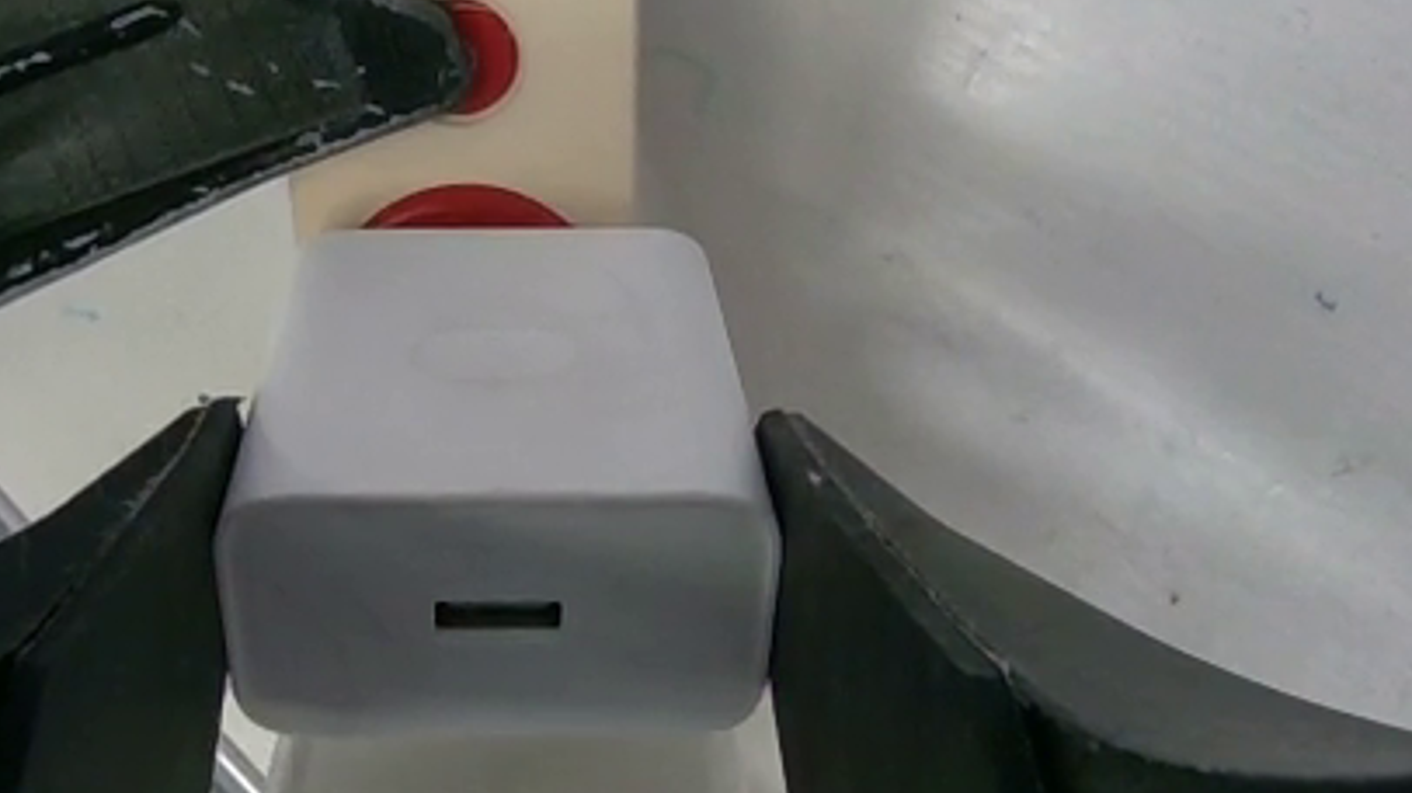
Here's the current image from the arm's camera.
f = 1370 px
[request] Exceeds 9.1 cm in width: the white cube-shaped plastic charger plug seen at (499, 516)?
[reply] no
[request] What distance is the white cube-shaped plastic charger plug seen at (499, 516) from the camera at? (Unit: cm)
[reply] 12.8 cm
